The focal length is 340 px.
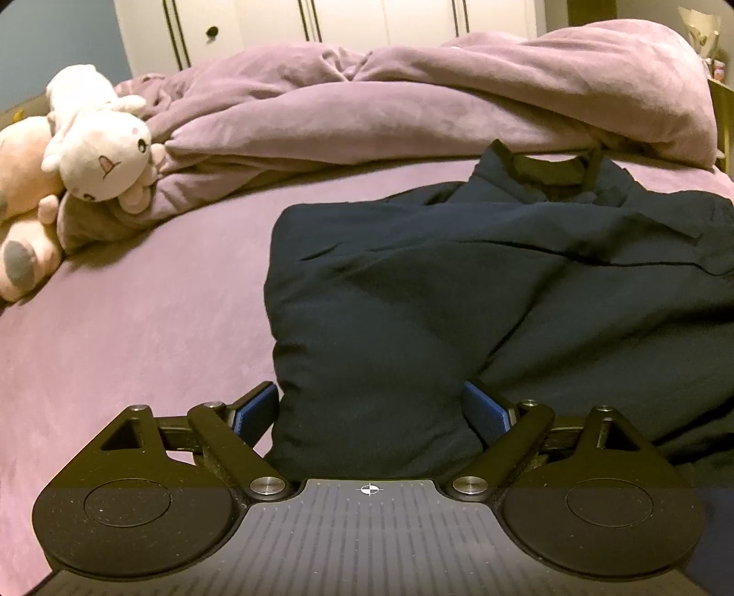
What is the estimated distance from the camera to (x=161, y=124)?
0.467 meters

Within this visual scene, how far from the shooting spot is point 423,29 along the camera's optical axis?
4.480ft

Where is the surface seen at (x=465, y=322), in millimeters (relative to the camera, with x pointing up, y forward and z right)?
(-10, 167, 49)

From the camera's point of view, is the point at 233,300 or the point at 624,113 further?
the point at 624,113

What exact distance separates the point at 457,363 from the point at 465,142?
36.0cm

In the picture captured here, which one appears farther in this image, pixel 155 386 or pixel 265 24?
pixel 265 24

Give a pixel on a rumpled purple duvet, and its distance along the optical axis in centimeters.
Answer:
(413, 106), 39.7 centimeters

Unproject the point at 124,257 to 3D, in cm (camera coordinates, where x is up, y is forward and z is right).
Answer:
(6.9, 42.9, -37.3)

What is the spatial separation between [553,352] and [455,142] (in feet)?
1.165

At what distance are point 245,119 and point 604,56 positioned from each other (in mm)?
539

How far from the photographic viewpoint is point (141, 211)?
46.6 cm

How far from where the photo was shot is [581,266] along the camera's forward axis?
17.0 cm

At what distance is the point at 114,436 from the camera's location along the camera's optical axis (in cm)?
7.1

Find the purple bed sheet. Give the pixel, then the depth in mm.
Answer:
[137, 330], 288 mm

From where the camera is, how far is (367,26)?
1.374 metres

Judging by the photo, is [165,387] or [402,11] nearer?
[165,387]

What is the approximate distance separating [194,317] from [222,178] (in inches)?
10.97

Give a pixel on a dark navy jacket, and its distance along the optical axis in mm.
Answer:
[458, 284], 172 mm

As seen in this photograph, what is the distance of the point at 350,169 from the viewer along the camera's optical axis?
45.7 centimetres

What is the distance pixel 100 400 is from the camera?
0.737 ft
